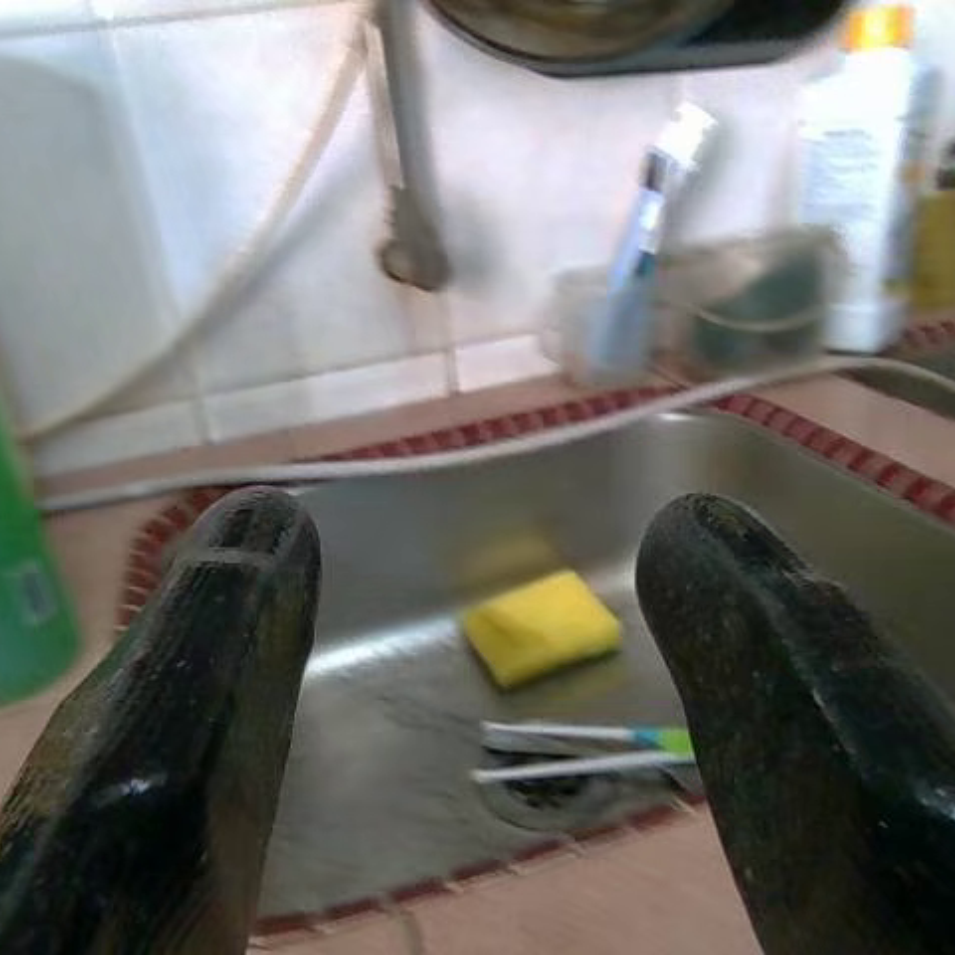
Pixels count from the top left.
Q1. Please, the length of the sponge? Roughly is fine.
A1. 10cm.

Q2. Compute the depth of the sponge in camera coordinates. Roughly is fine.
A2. 55cm.

